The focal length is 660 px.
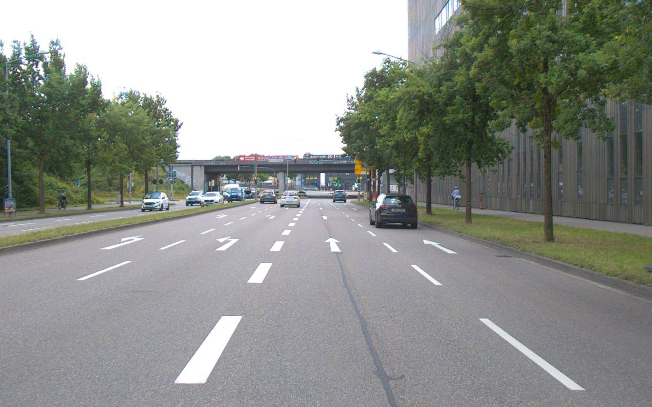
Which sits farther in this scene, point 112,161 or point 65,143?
point 112,161

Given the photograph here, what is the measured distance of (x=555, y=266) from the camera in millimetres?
14144

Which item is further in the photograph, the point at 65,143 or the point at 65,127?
the point at 65,143

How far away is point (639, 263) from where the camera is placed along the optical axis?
13.2 metres

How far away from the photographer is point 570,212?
34.5 metres

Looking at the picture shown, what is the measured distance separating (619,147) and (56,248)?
23.3 meters

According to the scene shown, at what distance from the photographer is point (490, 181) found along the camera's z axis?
5013 centimetres

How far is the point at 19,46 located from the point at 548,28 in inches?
1515

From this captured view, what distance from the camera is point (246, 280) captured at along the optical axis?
37.3ft

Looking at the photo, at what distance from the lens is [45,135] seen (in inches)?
1868

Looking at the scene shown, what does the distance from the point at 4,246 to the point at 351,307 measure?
10095 millimetres

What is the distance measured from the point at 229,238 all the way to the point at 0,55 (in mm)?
33057

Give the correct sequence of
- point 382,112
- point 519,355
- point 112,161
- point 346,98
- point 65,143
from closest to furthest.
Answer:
point 519,355, point 382,112, point 65,143, point 112,161, point 346,98

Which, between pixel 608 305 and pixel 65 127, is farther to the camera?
pixel 65 127

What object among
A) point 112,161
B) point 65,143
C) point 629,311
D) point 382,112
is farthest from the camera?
point 112,161

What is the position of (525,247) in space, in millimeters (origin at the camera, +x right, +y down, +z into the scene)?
(4986, 1041, 16630)

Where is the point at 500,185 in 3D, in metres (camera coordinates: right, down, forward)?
(12.51, -1.24, 47.45)

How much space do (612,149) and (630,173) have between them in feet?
7.67

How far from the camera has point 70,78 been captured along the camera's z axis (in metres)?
48.5

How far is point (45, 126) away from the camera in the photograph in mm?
47455

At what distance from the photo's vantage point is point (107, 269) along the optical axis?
12.7m

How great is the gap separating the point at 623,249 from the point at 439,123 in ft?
43.7

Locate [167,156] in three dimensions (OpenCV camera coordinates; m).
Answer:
(-17.93, -5.11, 75.06)
